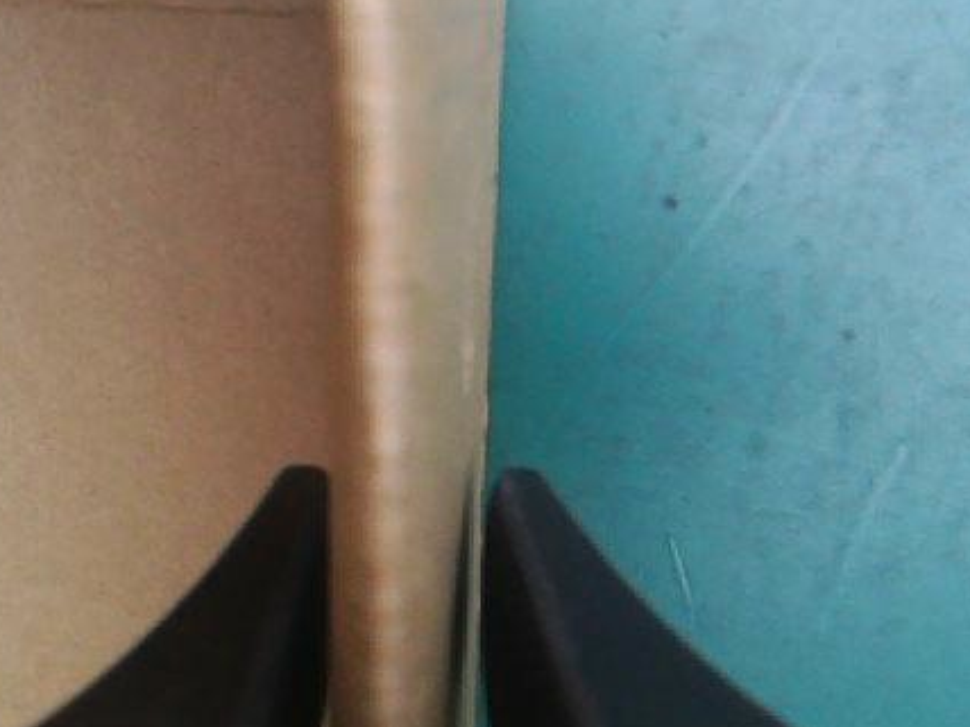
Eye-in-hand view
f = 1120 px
1. sideways and vertical correction to aim the gripper at the box @ (87, 109)? A rough figure will do. Tell me briefly.
5 cm left and 3 cm up to line up with the box @ (87, 109).
2. How much does the wrist need to advance for the fingertips to be even with the box @ (87, 109)? A rough figure will do. Tell me briefly.
About 6 cm, forward only.
